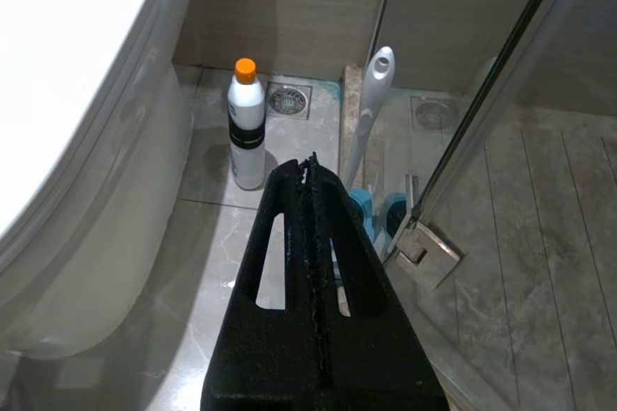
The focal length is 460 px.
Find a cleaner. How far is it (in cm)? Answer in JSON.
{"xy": [247, 127], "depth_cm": 74.8}
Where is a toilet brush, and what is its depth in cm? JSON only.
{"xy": [368, 114], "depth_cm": 47.6}
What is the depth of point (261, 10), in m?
0.930
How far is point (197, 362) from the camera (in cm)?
72.4
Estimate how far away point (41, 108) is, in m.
0.409
